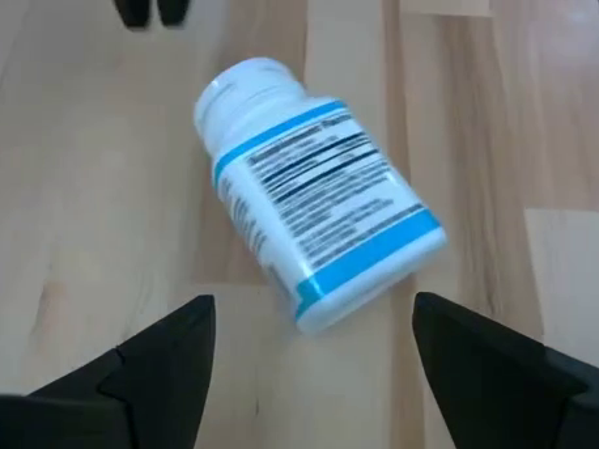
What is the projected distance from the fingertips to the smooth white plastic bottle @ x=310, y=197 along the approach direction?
About 1.7 cm along the axis.
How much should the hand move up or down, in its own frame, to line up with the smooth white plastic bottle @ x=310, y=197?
Go 2.7 cm up.
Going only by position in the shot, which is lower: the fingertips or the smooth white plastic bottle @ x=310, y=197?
In the shot, the fingertips appear lower than the smooth white plastic bottle @ x=310, y=197.
